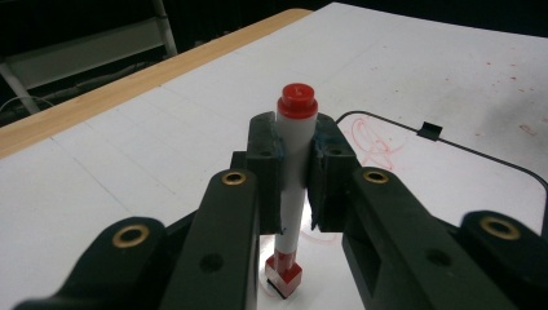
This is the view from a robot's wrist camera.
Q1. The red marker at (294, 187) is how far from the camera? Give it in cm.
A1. Its depth is about 10.0cm.

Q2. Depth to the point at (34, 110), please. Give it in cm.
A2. About 128.8cm from the camera.

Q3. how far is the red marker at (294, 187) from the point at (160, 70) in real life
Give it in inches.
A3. Around 14.1in, point to point.

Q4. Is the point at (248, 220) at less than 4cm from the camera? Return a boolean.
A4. false

